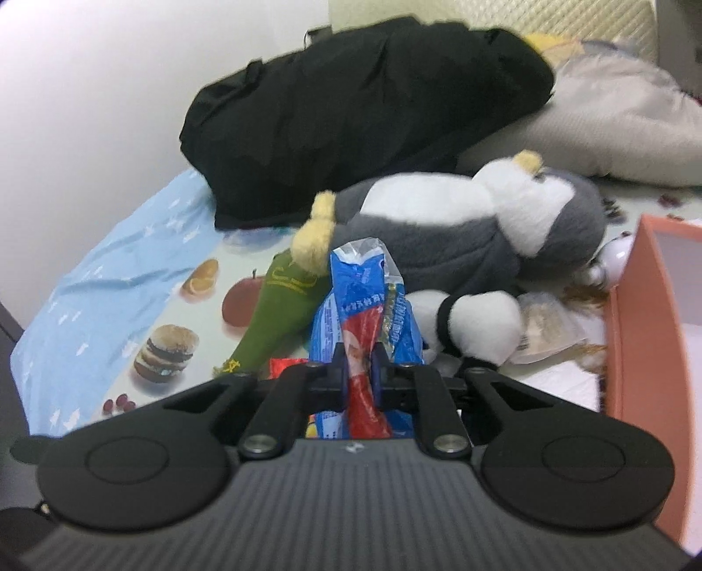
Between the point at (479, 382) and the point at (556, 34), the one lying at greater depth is the point at (556, 34).
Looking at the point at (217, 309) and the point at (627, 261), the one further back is the point at (217, 309).
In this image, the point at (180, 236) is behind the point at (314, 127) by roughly 108 mm.
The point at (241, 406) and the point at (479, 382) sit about 64 mm from each other.
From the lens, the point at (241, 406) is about 74 mm away.
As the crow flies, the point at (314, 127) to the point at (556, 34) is 1522 mm.
